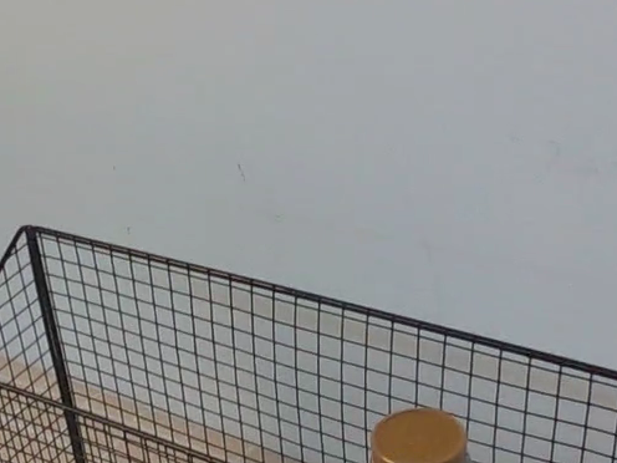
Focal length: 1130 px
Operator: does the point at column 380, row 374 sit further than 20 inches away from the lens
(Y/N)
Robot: Y.
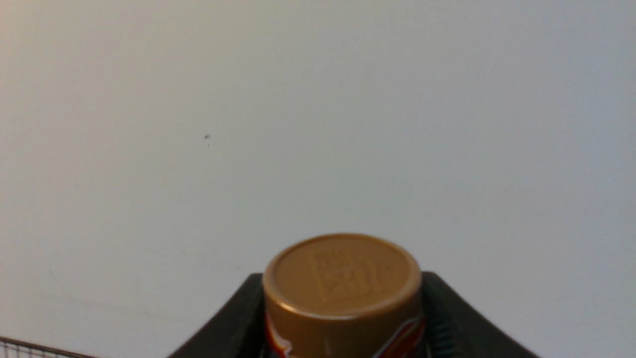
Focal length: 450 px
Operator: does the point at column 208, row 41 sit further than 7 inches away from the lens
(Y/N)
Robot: Y.
